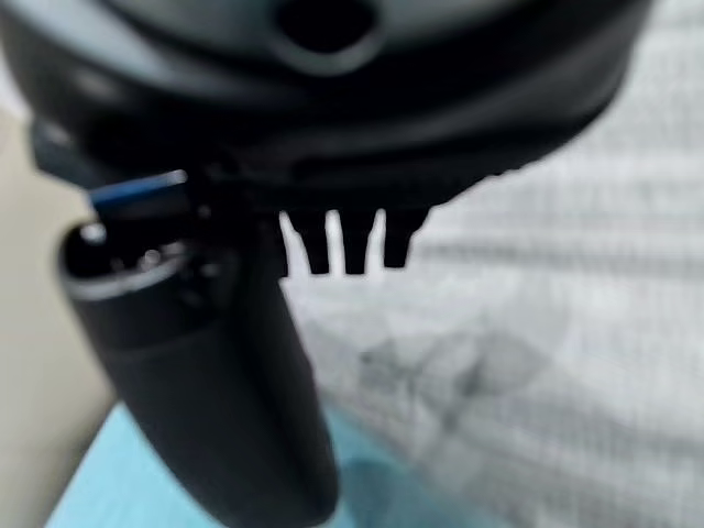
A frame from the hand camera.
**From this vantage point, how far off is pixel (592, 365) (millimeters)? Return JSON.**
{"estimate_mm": 186}

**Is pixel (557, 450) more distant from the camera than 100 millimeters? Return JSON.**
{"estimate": true}

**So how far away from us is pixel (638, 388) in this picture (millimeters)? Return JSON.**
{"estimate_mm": 173}

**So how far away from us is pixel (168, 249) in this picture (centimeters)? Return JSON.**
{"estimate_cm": 5.4}

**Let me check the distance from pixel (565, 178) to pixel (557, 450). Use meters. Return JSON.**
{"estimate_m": 0.175}

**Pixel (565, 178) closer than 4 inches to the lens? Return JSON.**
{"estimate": false}

